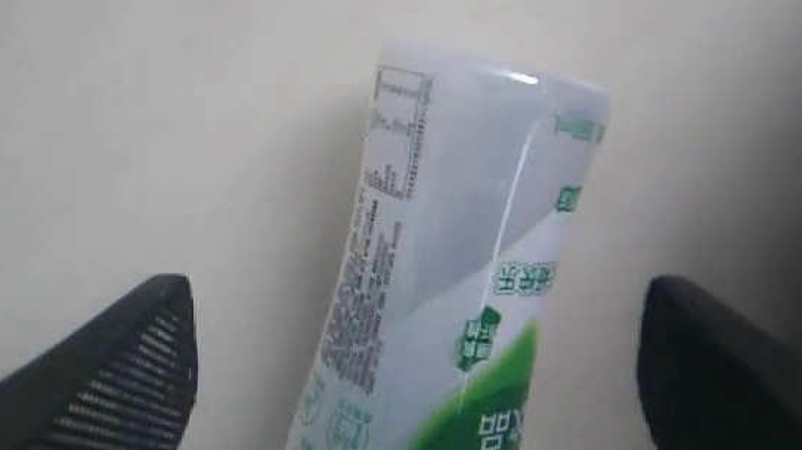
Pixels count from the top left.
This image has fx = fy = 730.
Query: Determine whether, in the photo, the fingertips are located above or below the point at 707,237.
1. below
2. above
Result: 1.
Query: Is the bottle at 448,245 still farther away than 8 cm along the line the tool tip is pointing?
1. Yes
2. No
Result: 2.
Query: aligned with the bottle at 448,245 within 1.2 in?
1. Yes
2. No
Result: 1.
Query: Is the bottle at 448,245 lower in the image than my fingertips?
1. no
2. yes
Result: 1.
